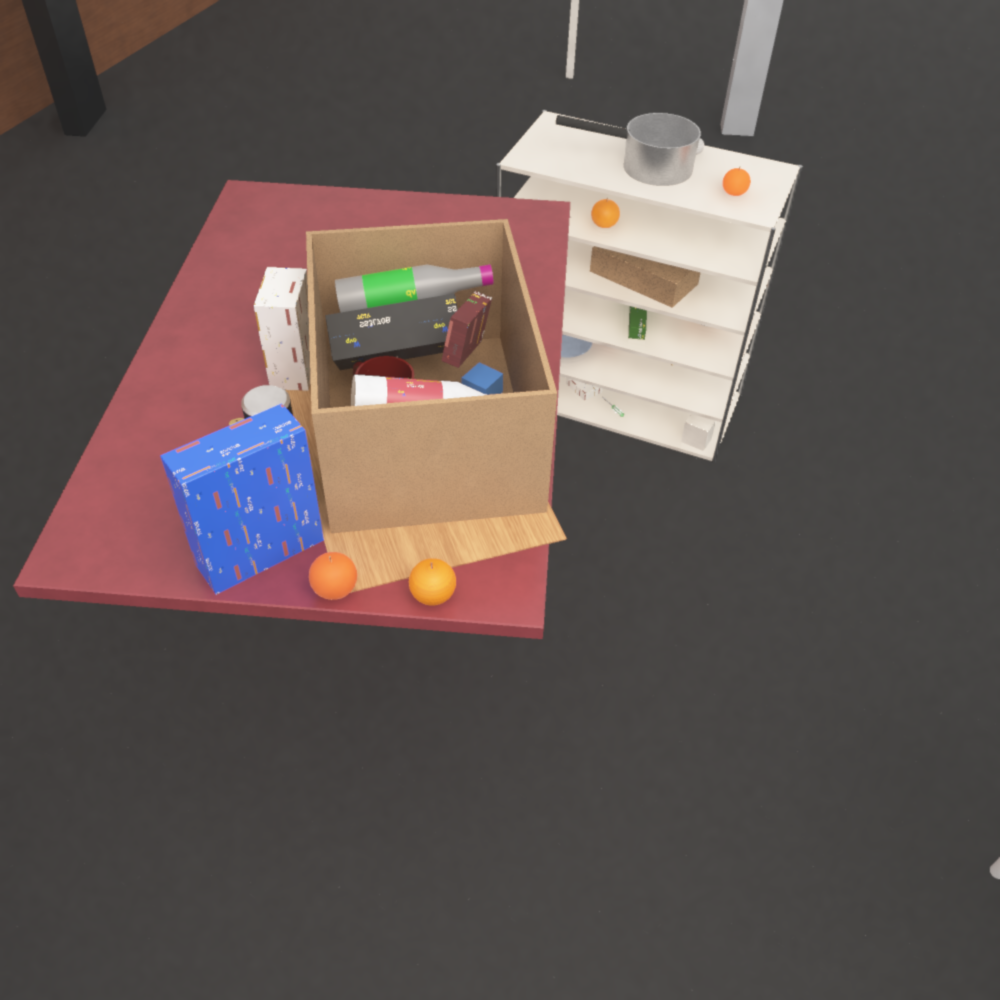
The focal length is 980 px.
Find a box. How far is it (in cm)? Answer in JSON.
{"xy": [246, 496], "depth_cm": 119.2}
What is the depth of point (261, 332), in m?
1.457
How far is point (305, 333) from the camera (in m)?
1.499
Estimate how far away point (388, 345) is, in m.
1.422
